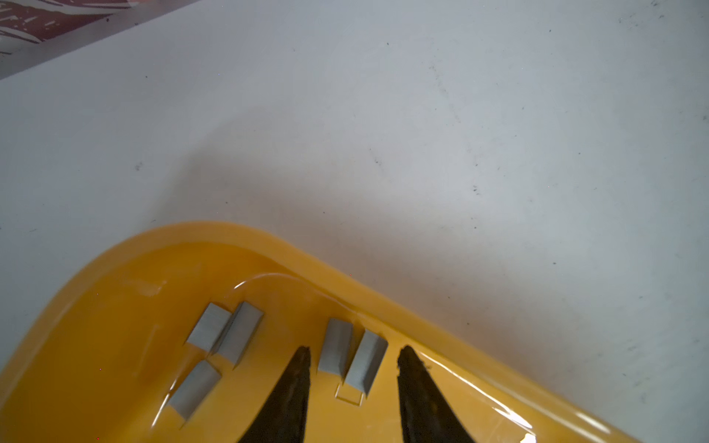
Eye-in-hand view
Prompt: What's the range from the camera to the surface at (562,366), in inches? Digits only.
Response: 5

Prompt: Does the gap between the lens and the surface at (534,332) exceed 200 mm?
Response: no

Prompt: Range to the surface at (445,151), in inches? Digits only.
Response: 6

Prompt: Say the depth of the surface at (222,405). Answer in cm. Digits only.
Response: 12

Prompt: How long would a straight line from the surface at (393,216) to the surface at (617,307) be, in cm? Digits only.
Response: 12

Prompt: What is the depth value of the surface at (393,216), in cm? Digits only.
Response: 14

